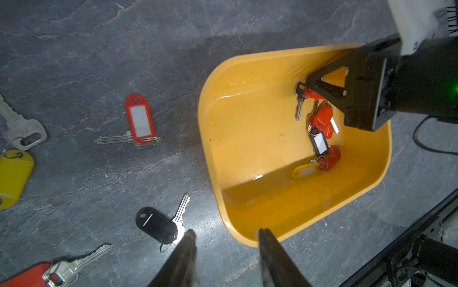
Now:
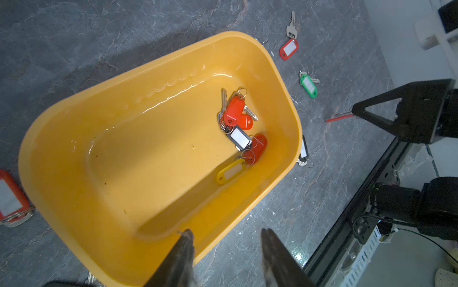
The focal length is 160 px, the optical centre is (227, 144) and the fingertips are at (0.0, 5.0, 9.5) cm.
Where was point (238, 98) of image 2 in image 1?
[328, 107]
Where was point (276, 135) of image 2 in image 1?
[354, 152]
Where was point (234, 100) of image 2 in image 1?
[325, 108]
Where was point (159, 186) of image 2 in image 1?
[247, 160]
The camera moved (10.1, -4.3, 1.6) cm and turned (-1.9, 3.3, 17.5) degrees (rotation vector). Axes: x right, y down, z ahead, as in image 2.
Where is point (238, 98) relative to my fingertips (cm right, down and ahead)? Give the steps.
In image 1: (328, 107)
Lens distortion: small
With the camera's turn undone = (328, 107) rotated by (1.9, -3.3, -17.5) degrees = (301, 76)
Disparity in x = 301 − 238 = 63 px
Pixels from centre = 301 − 227 = 74 px
Depth = (focal length × move right − pixels from centre × move ahead) / disparity = (160 × 10.1 − 74 × 1.6) / 63 = (1616 − 118.4) / 63 = 1497.6 / 63 = 23.8 cm
Right of the camera ≈ 1.7 cm
Down from the camera ≈ -6.4 cm
From the fingertips = (right, down, depth) − fingertips = (1.7, -6.4, 23.8) − (0.0, 5.0, 9.5) = (1.7, -11.4, 14.3) cm
Between the fingers? no
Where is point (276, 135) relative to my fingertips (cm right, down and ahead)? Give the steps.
In image 1: (354, 152)
Lens distortion: small
With the camera's turn undone = (354, 152) rotated by (1.9, -3.3, -17.5) degrees = (336, 111)
Disparity in x = 336 − 276 = 60 px
Pixels from centre = 336 − 227 = 109 px
Depth = (focal length × move right − pixels from centre × move ahead) / disparity = (160 × 10.1 − 109 × 1.6) / 60 = (1616 − 174.4) / 60 = 1441.6 / 60 = 24.0 cm
Right of the camera = (x − centre x) × depth / focal length = (276 − 227) × 24.0 / 160 = 7.3 cm
Down from the camera = (y − centre y) × depth / focal length = (135 − 144) × 24.0 / 160 = -1.4 cm
From the fingertips = (right, down, depth) − fingertips = (7.3, -1.4, 24.0) − (0.0, 5.0, 9.5) = (7.3, -6.4, 14.5) cm
Between the fingers? no
